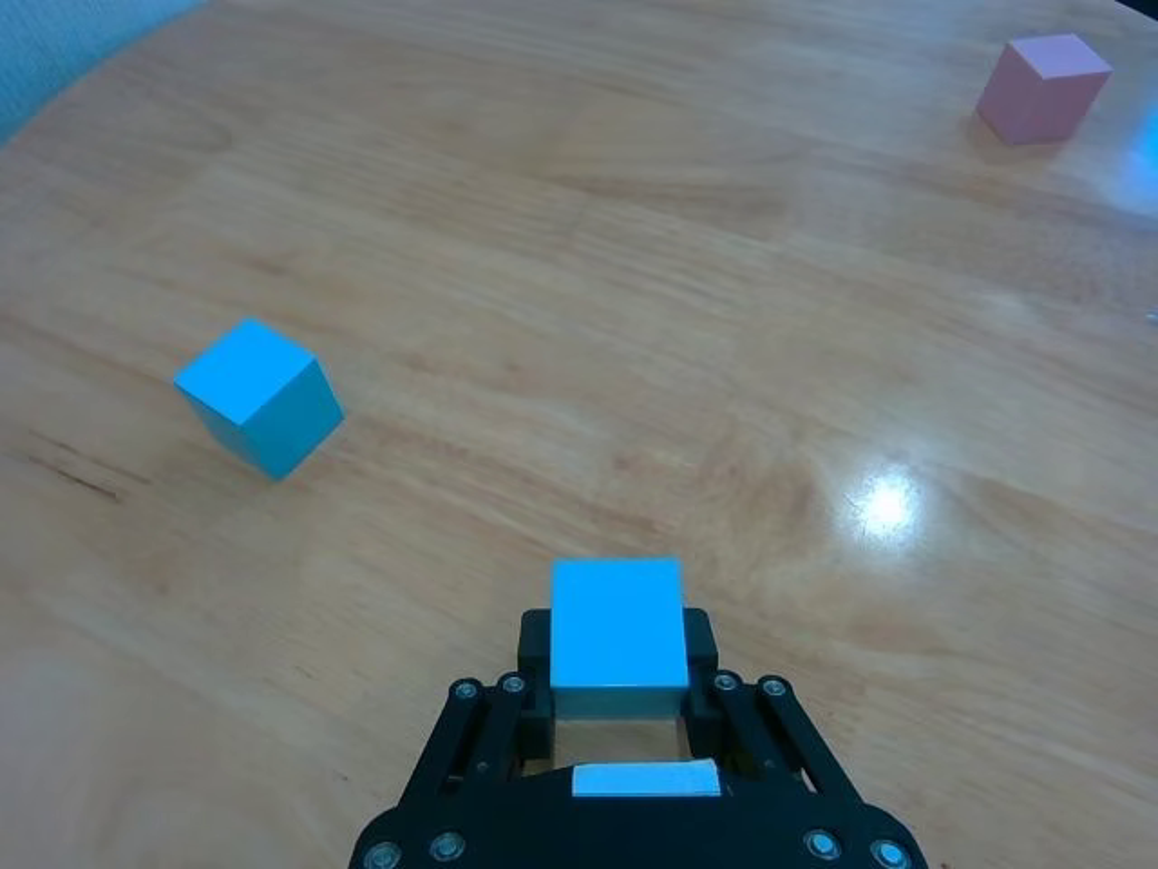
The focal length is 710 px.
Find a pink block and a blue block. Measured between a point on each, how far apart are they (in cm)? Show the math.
Pink block: pixel (1046, 80), depth ≈ 28.3 cm
Blue block: pixel (259, 390), depth ≈ 20.2 cm
Offset in the image plane ≈ 30.9 cm
Depth offset = 28.3 - 20.2 = 8.1 cm
Total distance = sqrt(offset in the image plane^2 + depth offset^2) = sqrt(30.9^2 + 8.1^2) = 31.9 cm
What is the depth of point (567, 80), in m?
0.34
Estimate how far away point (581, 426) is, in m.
0.23
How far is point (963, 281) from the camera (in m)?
0.26
